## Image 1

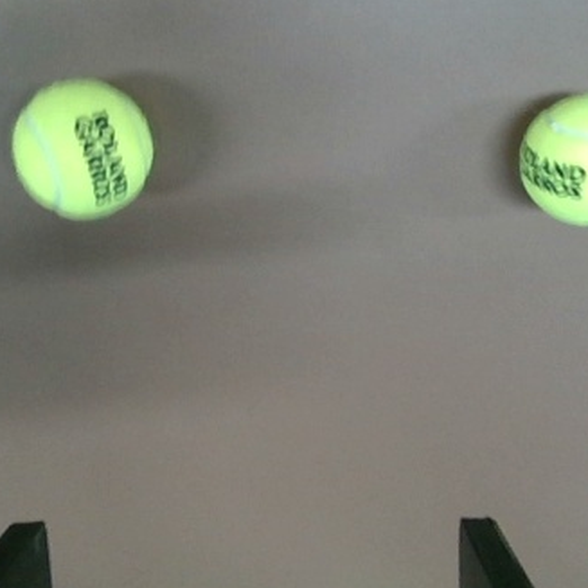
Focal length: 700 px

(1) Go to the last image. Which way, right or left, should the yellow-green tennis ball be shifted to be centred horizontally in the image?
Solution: Right
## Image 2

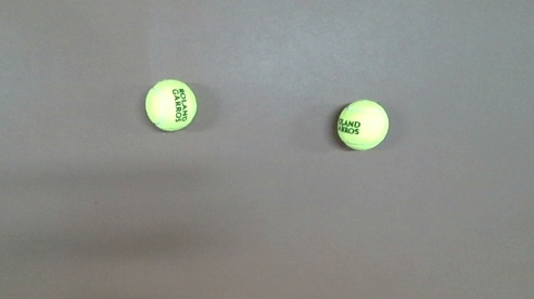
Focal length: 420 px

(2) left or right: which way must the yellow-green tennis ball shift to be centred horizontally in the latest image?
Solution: Right
